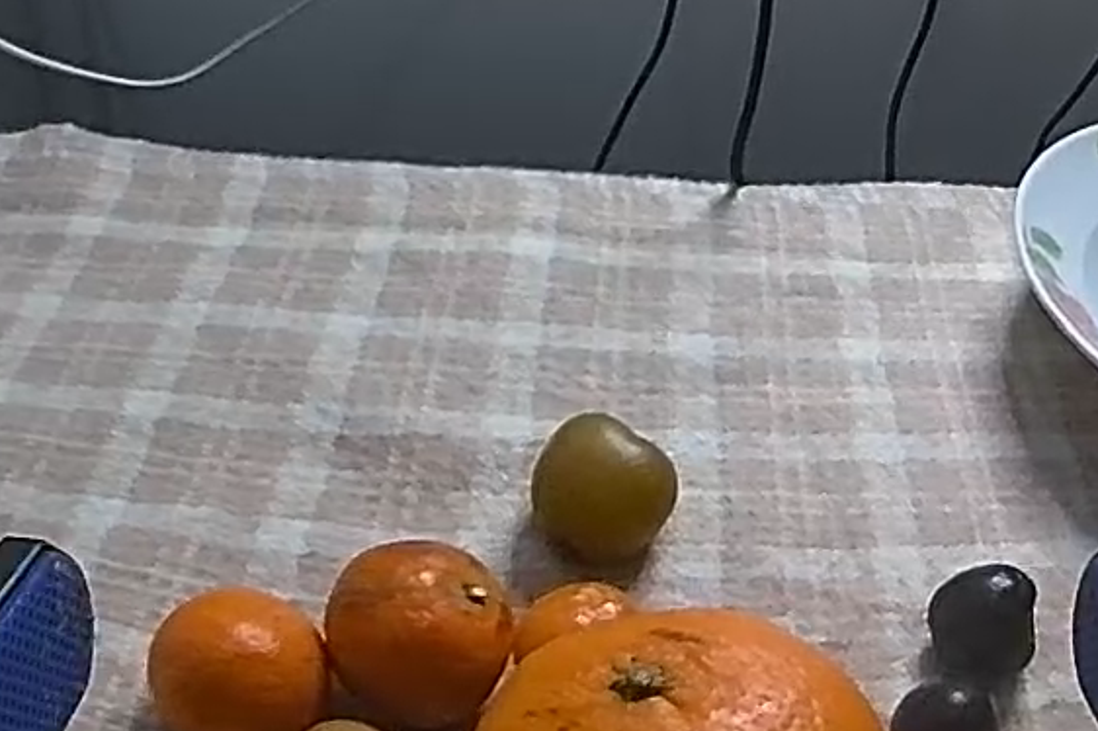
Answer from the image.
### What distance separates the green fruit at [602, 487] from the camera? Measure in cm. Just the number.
26.0

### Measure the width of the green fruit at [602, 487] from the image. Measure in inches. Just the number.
1.2

